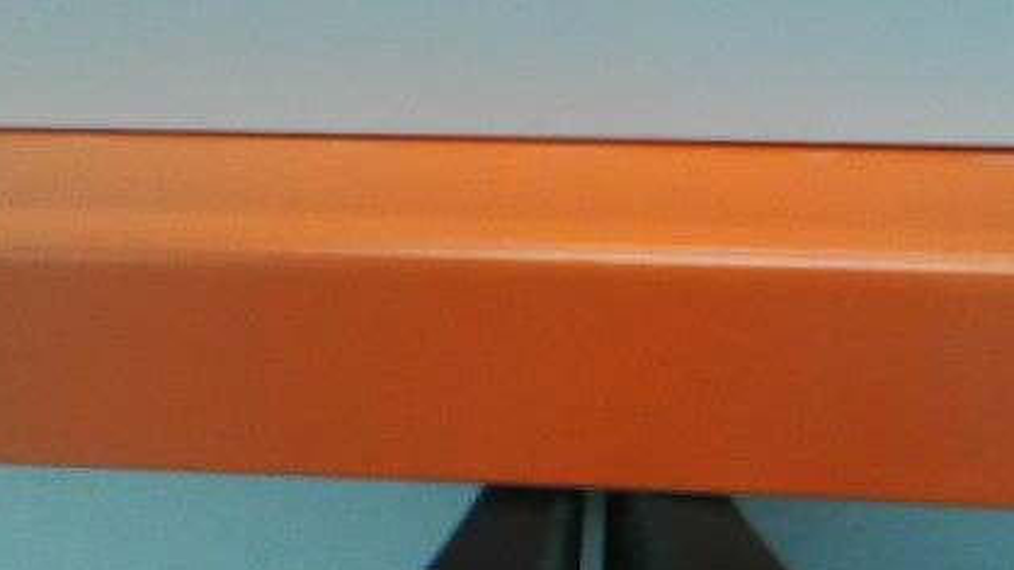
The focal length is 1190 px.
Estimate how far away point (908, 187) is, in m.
0.098
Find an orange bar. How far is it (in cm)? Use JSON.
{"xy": [910, 326], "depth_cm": 8.7}
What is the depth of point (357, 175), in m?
0.103
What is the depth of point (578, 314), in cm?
9.0
